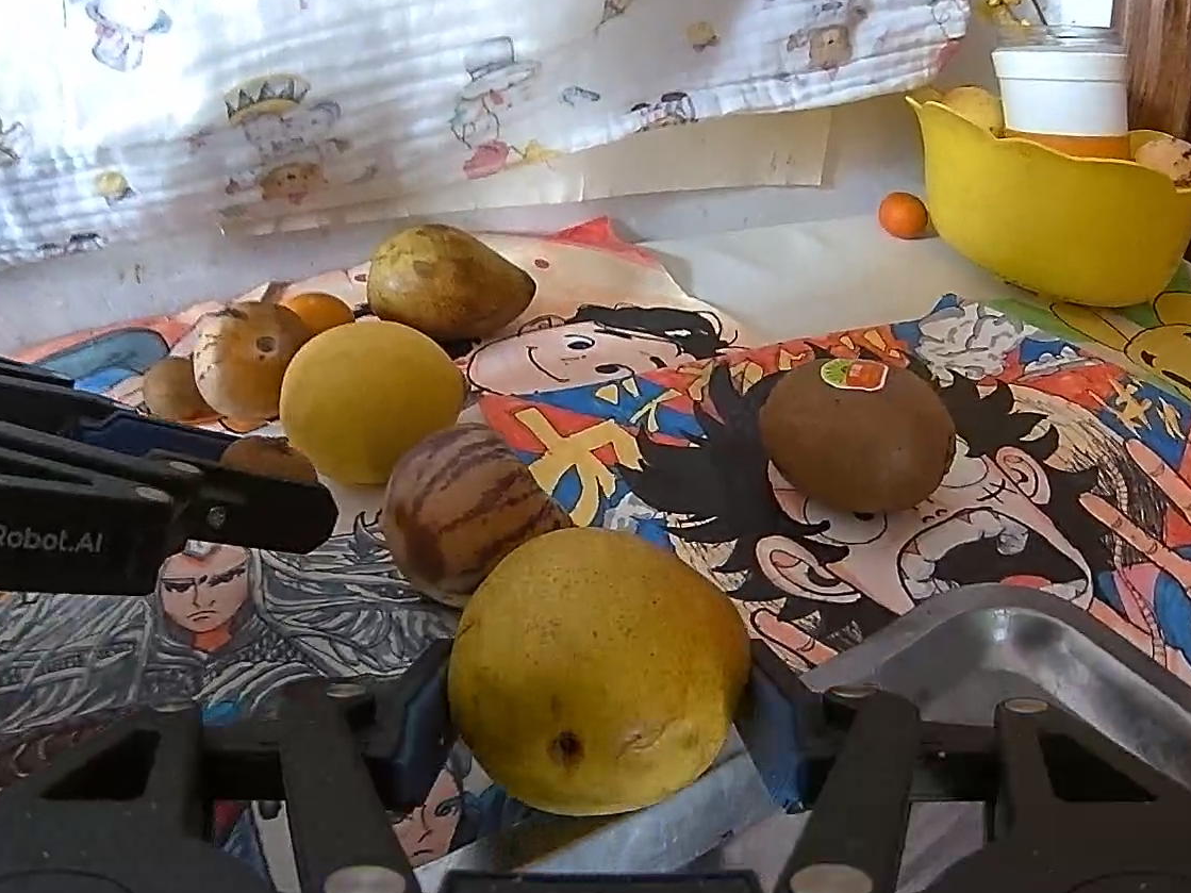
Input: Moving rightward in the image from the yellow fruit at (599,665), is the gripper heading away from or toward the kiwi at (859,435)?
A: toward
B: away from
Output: A
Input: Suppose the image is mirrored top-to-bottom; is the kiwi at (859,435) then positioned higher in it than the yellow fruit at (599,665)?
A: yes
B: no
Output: B
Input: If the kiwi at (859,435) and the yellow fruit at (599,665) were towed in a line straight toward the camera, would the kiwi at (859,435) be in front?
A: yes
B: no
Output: B
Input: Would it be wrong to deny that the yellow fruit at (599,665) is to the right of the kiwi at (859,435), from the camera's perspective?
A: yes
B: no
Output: B
